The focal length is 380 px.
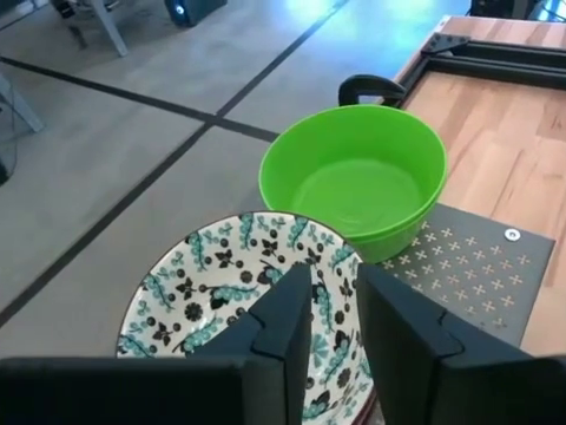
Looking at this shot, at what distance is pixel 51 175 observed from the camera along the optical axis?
2273 mm

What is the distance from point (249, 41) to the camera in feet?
9.468

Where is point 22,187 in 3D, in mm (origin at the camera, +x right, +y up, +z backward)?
(-1493, 146, -2252)

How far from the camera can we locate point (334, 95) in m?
2.186

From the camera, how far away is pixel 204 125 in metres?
2.268

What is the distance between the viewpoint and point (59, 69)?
10.882 feet

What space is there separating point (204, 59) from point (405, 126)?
112.99 inches

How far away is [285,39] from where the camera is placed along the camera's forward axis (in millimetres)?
2787

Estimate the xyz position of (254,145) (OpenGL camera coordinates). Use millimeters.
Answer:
(-150, 352, -2036)

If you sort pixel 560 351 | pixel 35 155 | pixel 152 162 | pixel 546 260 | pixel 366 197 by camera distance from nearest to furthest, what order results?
pixel 546 260, pixel 366 197, pixel 560 351, pixel 152 162, pixel 35 155

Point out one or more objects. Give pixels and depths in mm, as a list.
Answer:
- blue-and-white bowl (229, 308): 217 mm
- green bowl (356, 177): 295 mm

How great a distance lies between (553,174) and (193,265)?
0.433m

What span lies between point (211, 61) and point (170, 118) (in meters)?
0.668

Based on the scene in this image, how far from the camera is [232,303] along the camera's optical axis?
21.7cm

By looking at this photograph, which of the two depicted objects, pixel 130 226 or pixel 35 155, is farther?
pixel 35 155

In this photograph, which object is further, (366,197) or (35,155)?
(35,155)

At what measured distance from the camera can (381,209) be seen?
0.891 ft

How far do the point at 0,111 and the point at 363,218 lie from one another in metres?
3.535
